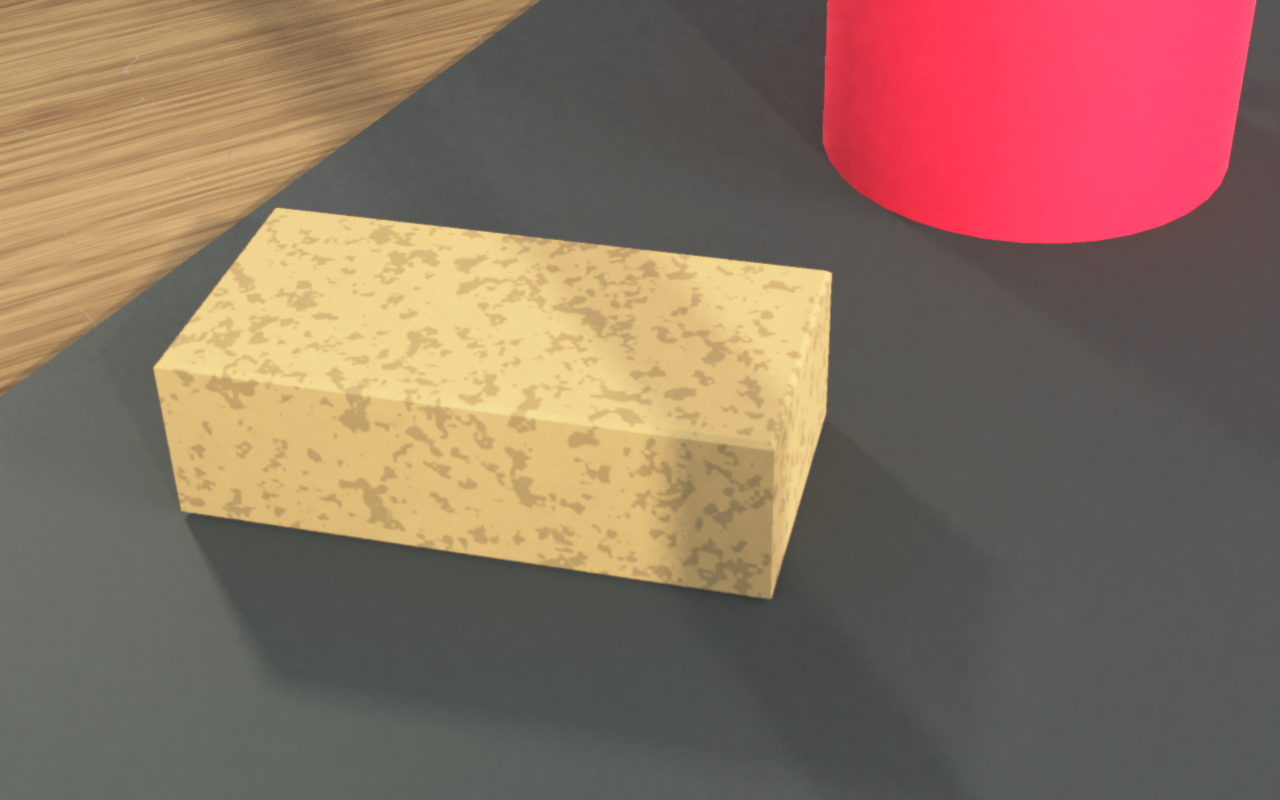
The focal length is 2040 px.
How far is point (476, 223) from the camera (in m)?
0.382
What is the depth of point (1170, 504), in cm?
31.1
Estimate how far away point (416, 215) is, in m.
0.385
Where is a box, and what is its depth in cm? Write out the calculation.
Position in the image: (505, 398)
Edges: (173, 341), (817, 438)
Apparent size = √((817 − 173)² + (438 − 341)²) = 651 px
Physical size ≈ 9.8 cm
Distance from the camera = focal length × physical size ÷ apparent size = 2040 × 9.8 ÷ 651 = 30.7 cm
